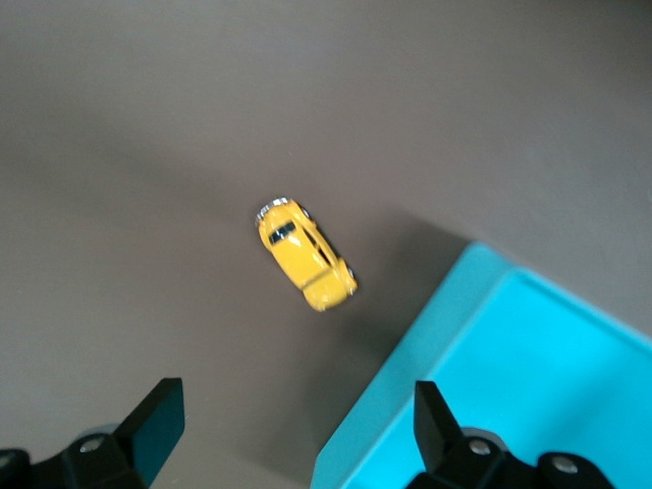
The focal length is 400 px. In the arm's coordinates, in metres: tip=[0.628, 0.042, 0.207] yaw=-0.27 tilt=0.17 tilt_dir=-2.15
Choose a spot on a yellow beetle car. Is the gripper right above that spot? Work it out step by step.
Yellow beetle car: at (322, 275)
Spot straight below the gripper: (324, 258)
Offset right in the image: about -0.002 m
Offset up in the image: about -0.015 m
Image right, in the arm's axes = (cos(yaw), sin(yaw)) = (cos(-0.27), sin(-0.27)) = (0.964, -0.267)
Image up, in the arm's axes = (-sin(yaw), cos(yaw)) = (0.267, 0.964)
Move = offset right * image right + offset up * image up = -0.002 * (0.964, -0.267) + (-0.015) * (0.267, 0.964) = (-0.006, -0.014) m
New position = tip + move = (0.628, 0.042) + (-0.006, -0.014) = (0.622, 0.028) m
Length of the move = sqrt((-0.006)^2 + (-0.014)^2) = 0.015 m
Lined up (within 0.02 m)? 0.015 < 0.02, so yes
